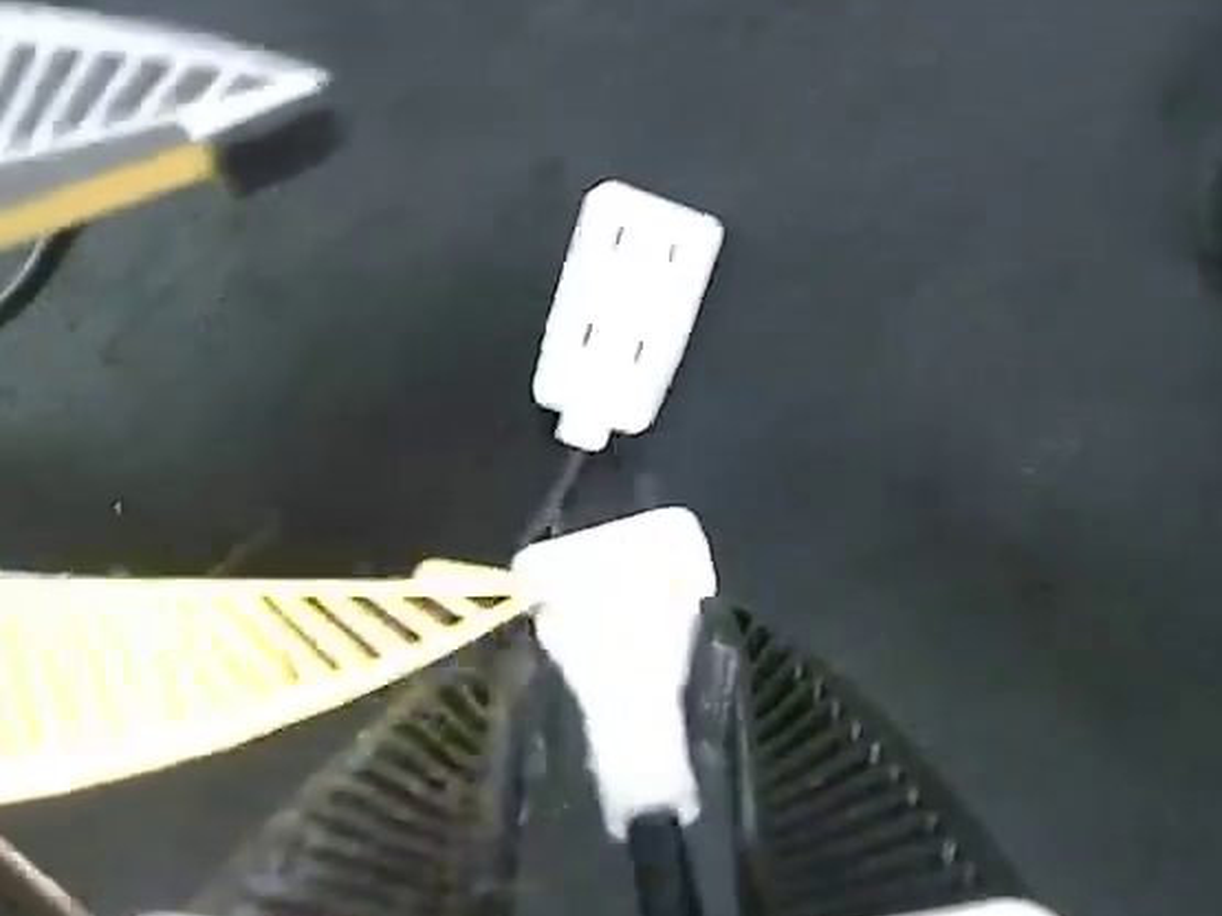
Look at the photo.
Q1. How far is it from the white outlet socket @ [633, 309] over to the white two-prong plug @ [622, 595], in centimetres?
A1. about 11.6 centimetres

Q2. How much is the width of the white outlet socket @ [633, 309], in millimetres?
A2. about 32 millimetres

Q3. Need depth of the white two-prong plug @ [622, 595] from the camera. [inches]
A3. about 5.0 inches

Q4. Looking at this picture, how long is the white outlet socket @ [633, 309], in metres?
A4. about 0.060 metres

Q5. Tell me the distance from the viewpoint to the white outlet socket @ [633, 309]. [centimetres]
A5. about 22.8 centimetres

